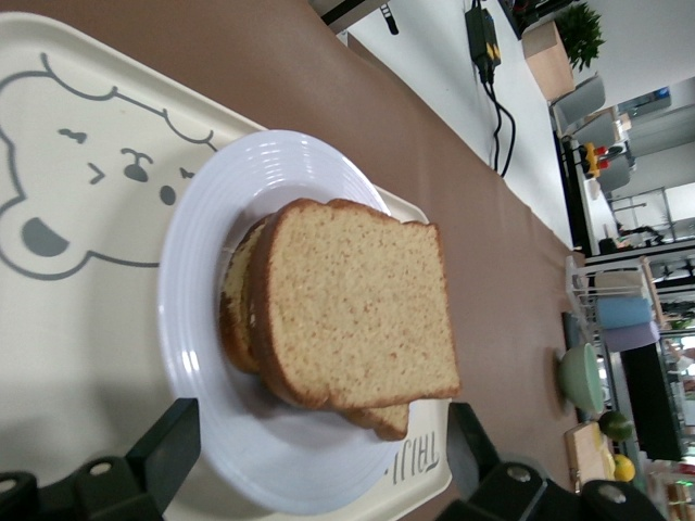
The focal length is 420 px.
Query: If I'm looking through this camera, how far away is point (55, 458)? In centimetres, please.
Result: 16.0 cm
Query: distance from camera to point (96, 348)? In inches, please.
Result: 7.1 in
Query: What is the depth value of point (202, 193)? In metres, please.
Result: 0.201 m
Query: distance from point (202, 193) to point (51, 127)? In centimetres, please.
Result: 6.8 cm
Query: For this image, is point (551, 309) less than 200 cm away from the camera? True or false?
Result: True
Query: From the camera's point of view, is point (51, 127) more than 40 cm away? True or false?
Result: False
